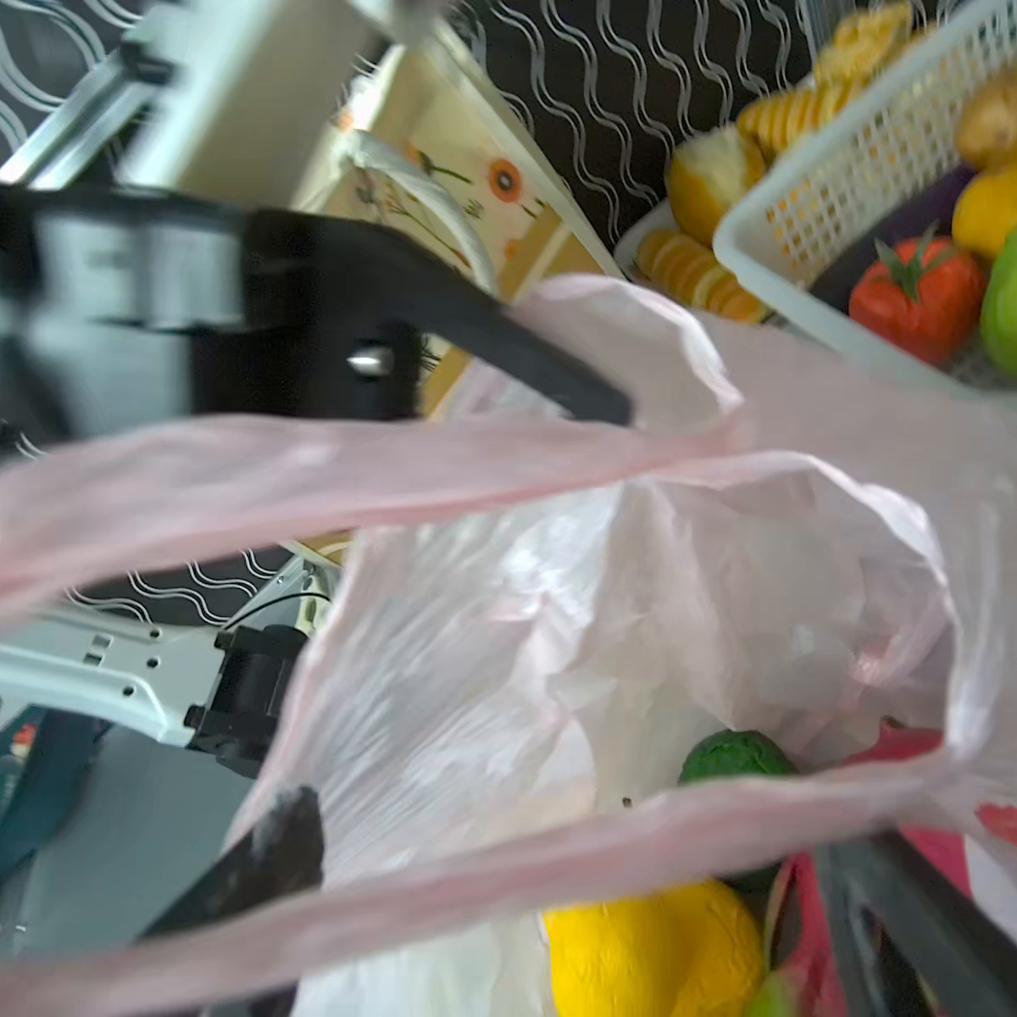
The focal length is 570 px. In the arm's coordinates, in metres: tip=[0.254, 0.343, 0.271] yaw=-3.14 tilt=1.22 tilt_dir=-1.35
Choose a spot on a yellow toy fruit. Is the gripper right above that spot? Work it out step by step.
Yellow toy fruit: pixel (1013, 188)
Where the gripper would land: (810, 921)
Offset right in the picture ≈ 0.218 m
Offset up in the picture ≈ 0.336 m
Picture right, in the arm's axes = (cos(yaw), sin(yaw)) = (cos(-3.14), sin(-3.14)) = (-1.000, -0.002)
Picture up, in the arm's axes = (-sin(yaw), cos(yaw)) = (0.002, -1.000)
Move = offset right × picture right + offset up × picture up = 0.218 × (-1.000, -0.002) + 0.336 × (0.002, -1.000) = (-0.217, -0.336) m
New position = tip + move = (0.254, 0.343) + (-0.217, -0.336) = (0.037, 0.007) m
Length of the move = √((-0.217)² + (-0.336)²) = 0.400 m
Lined up (within 0.02 m)? 0.400 ≥ 0.02, so no
